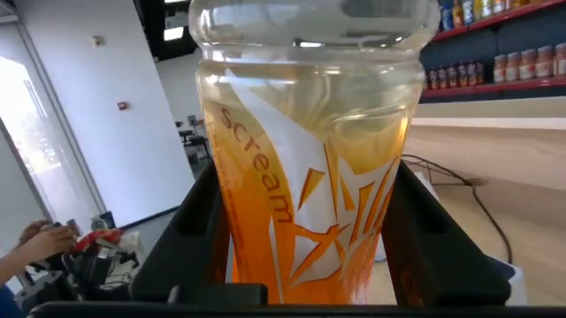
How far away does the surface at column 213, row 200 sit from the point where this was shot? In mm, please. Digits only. 94
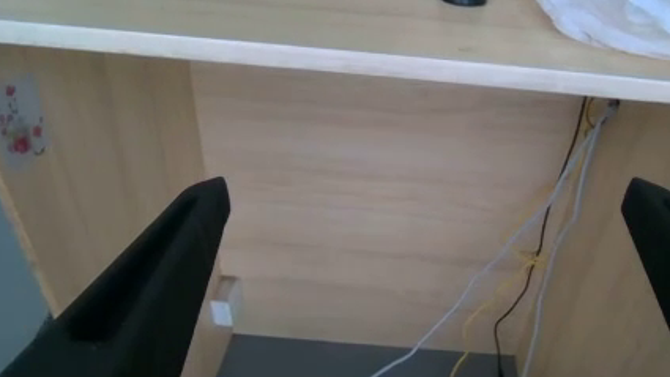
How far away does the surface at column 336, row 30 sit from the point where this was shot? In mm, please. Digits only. 451
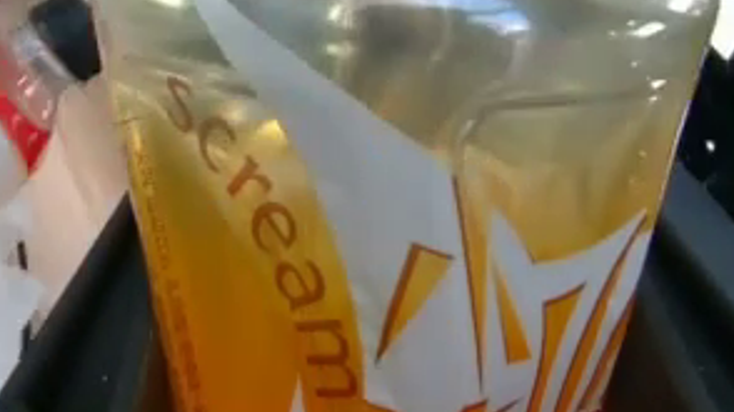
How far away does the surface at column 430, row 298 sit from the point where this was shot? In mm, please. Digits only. 77
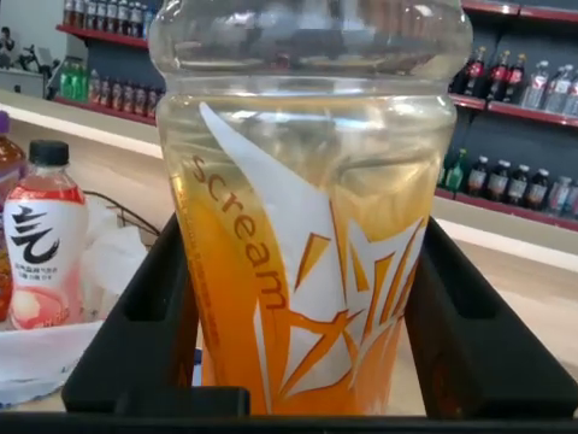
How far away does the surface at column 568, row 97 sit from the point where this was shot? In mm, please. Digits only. 1677
